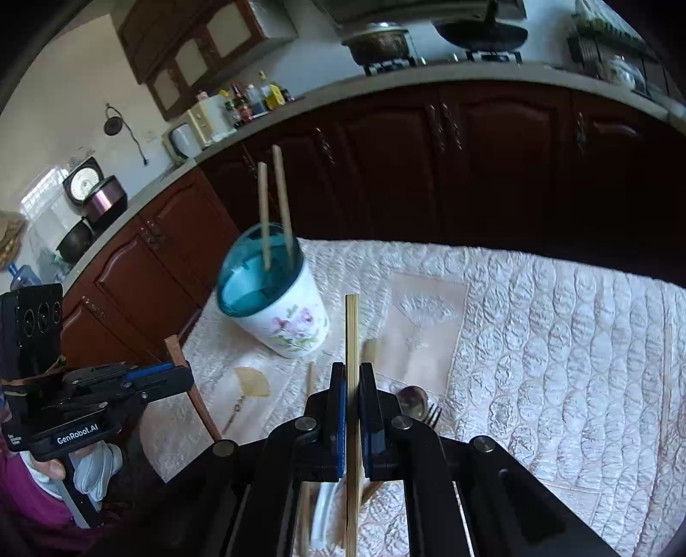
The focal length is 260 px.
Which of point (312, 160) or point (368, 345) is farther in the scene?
point (312, 160)

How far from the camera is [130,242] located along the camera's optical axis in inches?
34.45

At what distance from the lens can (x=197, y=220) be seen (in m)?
1.160

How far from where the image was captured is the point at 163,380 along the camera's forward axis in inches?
5.57

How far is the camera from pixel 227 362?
1.225ft

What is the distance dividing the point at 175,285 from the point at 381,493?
1.305 metres

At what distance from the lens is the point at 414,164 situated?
0.739 m

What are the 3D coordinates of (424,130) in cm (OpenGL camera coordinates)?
(23.3, 51.5, -63.1)

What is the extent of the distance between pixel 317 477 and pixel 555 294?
0.958 ft

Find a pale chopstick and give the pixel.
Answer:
(352, 325)

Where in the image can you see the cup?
(279, 317)

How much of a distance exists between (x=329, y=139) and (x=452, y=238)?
22.44 inches

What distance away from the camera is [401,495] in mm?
191

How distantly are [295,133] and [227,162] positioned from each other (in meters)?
0.421

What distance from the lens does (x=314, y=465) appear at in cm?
6.5

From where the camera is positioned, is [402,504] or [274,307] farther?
[274,307]

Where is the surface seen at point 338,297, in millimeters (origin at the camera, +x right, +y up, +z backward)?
(-9, 10, -374)

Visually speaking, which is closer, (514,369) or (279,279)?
(514,369)

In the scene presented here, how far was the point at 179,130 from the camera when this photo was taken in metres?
0.982
